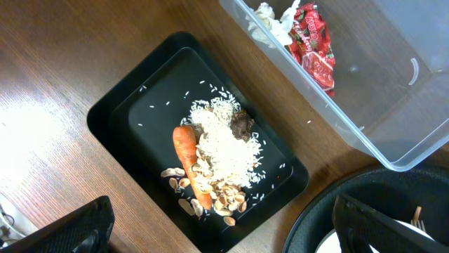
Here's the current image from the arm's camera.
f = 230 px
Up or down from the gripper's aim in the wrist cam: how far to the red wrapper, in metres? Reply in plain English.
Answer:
In gripper coordinates, the vertical delta from the gripper's pointing axis to the red wrapper is 0.030 meters up.
